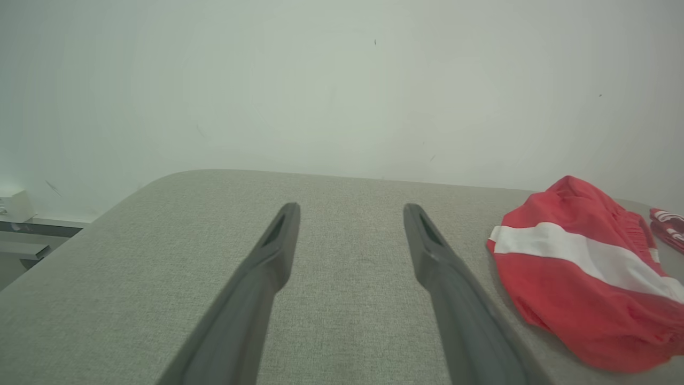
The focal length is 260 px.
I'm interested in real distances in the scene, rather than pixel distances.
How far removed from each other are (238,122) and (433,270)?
0.641 m

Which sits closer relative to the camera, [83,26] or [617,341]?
[617,341]

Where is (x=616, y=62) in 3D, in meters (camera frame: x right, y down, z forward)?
(0.644, -0.333, 0.564)

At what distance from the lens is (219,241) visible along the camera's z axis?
295 mm

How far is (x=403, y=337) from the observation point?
211 mm

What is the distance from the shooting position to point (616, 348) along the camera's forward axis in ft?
0.619

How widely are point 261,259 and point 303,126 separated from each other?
58.5cm

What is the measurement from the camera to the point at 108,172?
2.188 ft

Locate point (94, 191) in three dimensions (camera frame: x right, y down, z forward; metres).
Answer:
(-0.692, -0.035, 0.689)

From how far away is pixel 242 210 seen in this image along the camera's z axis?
35.4cm

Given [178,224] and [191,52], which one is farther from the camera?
[191,52]

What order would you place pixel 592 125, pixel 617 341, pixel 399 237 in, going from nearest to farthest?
pixel 617 341, pixel 399 237, pixel 592 125

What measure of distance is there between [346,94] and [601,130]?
0.665m

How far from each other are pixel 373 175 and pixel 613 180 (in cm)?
68.7

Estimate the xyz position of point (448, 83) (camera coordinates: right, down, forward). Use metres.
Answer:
(0.241, -0.276, 0.585)

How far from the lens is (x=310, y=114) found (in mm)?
611

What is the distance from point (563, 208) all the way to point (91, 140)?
961 millimetres

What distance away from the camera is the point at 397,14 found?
526 millimetres

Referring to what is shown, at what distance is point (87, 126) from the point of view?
0.614 meters

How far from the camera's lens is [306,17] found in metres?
0.527

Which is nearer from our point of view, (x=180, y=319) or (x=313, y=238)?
(x=180, y=319)

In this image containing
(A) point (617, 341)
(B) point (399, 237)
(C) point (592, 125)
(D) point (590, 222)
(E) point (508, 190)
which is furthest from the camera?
(C) point (592, 125)

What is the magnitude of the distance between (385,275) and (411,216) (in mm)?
176
